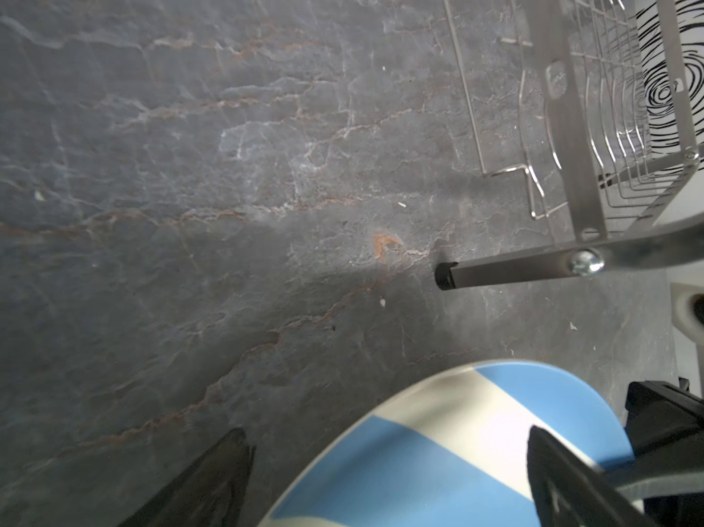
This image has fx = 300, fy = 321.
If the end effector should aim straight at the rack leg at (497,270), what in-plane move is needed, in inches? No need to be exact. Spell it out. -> Right two inches, up one inch
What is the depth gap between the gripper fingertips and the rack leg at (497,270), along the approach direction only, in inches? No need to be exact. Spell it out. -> Three inches
